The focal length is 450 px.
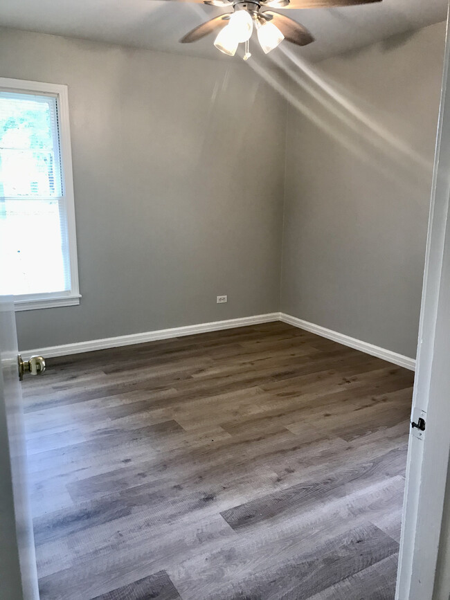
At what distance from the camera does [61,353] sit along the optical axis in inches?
163

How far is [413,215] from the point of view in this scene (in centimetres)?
370

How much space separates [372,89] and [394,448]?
2.98 metres

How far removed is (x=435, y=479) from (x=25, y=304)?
12.2 feet

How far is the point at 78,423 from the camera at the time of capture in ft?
9.53

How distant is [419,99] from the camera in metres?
3.55

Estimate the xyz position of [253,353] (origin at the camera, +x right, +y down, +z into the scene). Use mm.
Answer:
(260, 500, 4203)

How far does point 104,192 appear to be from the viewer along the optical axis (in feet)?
13.5

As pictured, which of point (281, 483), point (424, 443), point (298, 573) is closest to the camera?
point (424, 443)

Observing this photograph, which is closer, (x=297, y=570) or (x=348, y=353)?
(x=297, y=570)

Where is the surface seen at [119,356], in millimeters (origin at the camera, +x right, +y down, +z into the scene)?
(-961, 510, 4129)

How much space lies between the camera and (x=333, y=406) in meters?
3.14

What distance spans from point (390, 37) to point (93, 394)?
3.67 m

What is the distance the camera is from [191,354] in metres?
4.16

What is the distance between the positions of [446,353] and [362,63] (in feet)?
12.8

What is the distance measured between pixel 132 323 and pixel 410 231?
2664 mm

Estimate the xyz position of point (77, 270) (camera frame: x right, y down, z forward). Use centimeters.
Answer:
(-133, -27, 410)

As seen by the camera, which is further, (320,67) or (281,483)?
(320,67)

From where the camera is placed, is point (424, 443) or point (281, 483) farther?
point (281, 483)

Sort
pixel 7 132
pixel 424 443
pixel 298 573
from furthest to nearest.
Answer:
pixel 7 132, pixel 298 573, pixel 424 443

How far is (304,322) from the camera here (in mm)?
5000

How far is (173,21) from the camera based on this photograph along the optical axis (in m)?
3.40

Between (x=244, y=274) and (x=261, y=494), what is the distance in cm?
307
